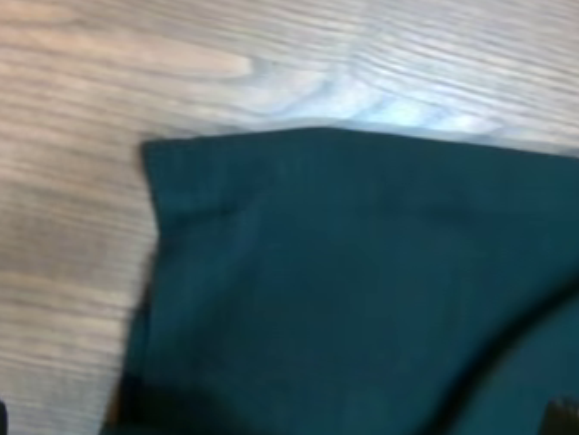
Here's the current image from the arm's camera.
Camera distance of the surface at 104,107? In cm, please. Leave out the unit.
25.9
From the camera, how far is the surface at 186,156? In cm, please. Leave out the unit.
26.2
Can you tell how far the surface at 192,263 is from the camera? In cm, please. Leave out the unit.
25.9
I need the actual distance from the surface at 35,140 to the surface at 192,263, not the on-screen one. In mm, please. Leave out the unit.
91
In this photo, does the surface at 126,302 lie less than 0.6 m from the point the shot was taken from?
Yes
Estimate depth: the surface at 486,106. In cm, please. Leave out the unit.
28.9
